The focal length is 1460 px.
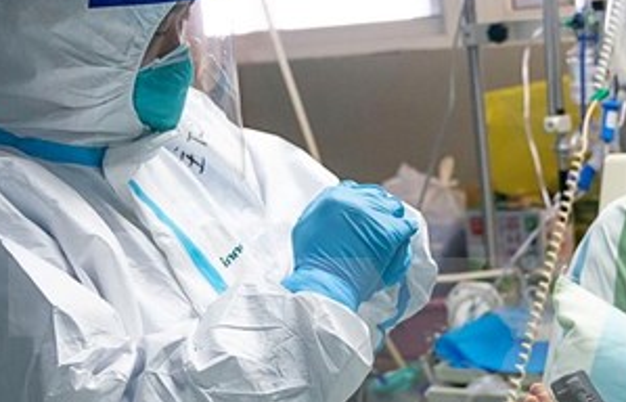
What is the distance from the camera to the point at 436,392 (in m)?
2.29

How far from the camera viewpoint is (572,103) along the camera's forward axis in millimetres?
2566

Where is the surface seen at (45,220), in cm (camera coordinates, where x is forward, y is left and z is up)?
(141, 25, -2)

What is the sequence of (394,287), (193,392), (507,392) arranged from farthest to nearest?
(507,392) > (394,287) > (193,392)

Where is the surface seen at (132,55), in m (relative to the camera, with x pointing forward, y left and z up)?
(1.46, 0.18, 0.14)

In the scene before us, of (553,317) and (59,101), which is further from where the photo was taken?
(553,317)

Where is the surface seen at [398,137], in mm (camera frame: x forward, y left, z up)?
(3461, -203, 151)

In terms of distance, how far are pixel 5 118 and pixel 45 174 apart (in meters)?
0.07

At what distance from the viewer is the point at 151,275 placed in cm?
147

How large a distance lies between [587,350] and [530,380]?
1.31 ft

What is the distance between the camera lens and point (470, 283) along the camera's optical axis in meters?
2.64

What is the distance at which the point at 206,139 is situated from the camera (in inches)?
66.7

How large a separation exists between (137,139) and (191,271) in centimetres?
15

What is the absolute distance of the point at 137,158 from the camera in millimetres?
1533

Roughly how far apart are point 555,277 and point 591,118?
342mm

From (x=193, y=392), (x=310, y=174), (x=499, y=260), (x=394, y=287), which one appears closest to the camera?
(x=193, y=392)

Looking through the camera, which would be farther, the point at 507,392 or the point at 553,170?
the point at 553,170

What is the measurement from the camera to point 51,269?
4.44ft

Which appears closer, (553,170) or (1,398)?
(1,398)

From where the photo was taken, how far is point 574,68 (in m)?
2.48

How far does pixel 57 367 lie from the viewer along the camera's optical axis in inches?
51.1

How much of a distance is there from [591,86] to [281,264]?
94 centimetres

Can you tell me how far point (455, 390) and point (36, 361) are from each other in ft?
3.60
